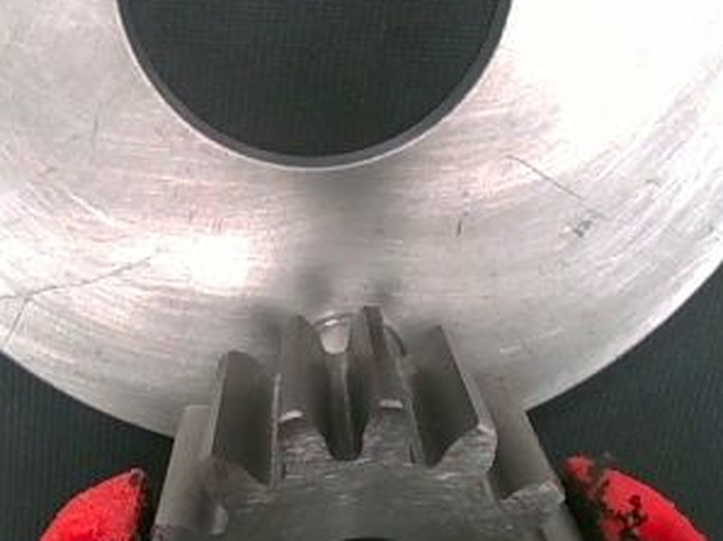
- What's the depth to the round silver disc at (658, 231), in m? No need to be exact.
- Approximately 0.13 m
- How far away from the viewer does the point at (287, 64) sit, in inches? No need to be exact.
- Approximately 5 in
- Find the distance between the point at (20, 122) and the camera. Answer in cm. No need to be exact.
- Approximately 12 cm
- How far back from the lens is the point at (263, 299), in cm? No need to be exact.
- Approximately 13 cm
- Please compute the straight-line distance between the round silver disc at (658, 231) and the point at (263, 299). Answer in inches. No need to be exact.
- Approximately 2 in
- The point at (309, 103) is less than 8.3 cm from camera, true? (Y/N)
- N
